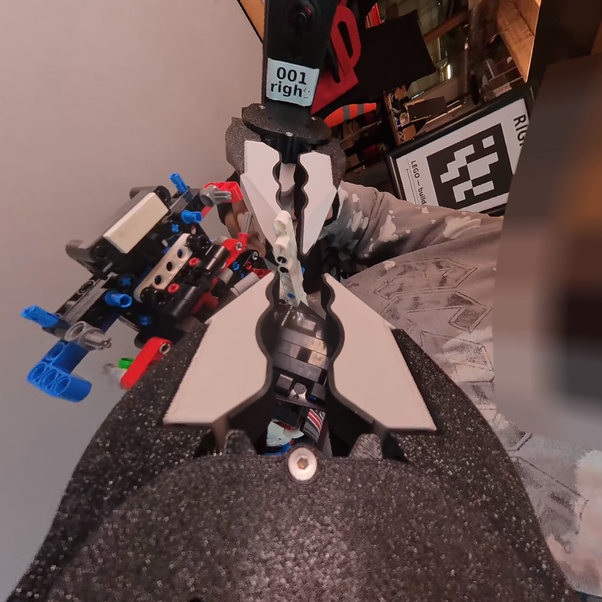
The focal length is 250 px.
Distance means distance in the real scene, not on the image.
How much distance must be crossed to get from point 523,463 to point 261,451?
223 mm

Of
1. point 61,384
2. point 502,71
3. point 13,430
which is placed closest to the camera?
point 61,384

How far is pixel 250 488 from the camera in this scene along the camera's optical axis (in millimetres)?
48

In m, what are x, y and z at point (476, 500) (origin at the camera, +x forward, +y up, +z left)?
(0.050, -0.040, -0.035)

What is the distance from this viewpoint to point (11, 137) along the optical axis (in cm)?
14.7

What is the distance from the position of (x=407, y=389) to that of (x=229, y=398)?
0.050 m

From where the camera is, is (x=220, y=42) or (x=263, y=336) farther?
(x=220, y=42)

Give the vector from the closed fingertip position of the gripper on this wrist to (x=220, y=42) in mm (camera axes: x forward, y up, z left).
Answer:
(199, 345, 111)

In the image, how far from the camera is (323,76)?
921mm

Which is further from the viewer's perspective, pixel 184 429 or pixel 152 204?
pixel 152 204

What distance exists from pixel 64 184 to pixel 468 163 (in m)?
0.742

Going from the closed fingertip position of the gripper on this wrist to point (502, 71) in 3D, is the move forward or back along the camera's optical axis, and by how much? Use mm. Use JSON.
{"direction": "forward", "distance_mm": 4151}

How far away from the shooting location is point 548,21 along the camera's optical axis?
2.968 metres

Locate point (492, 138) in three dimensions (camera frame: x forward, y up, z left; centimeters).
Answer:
(56.9, 36.5, -43.0)

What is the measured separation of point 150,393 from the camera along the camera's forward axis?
70 millimetres

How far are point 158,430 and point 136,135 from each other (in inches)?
10.02

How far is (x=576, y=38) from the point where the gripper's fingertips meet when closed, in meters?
5.042

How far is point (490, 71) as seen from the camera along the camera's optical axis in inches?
173.14

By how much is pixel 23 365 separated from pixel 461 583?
196mm

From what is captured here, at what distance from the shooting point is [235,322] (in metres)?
0.097

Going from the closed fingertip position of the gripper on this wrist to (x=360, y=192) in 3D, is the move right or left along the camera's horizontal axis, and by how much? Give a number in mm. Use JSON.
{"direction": "right", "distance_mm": 99}

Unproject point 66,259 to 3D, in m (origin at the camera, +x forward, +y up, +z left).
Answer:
(0.159, 0.026, 0.147)

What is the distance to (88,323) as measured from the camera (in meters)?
0.090

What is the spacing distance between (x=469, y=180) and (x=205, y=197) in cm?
69.8

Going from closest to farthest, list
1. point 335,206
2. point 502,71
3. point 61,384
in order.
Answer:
point 61,384
point 335,206
point 502,71

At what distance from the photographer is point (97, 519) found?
0.154ft
